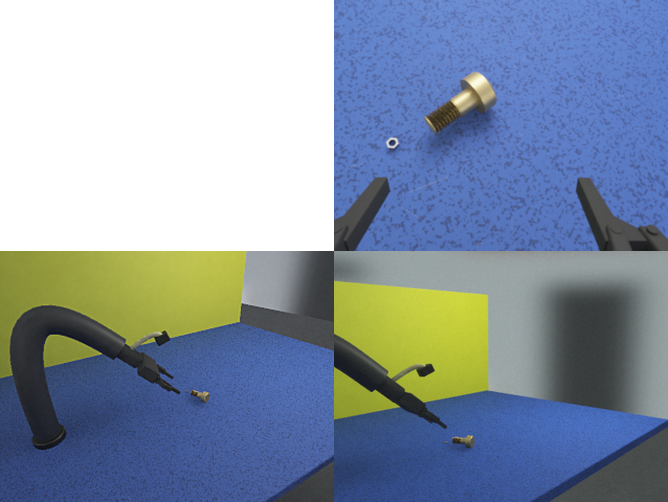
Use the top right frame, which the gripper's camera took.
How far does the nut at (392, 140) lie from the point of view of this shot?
23.8 cm

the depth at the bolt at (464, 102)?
23.3 cm

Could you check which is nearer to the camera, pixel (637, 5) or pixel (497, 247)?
Pixel (497, 247)

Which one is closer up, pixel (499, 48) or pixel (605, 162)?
Pixel (605, 162)

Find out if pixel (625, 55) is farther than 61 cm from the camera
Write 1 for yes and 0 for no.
0

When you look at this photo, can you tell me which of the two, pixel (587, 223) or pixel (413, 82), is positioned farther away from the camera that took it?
Pixel (413, 82)

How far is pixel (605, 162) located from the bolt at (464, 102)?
14.9 cm

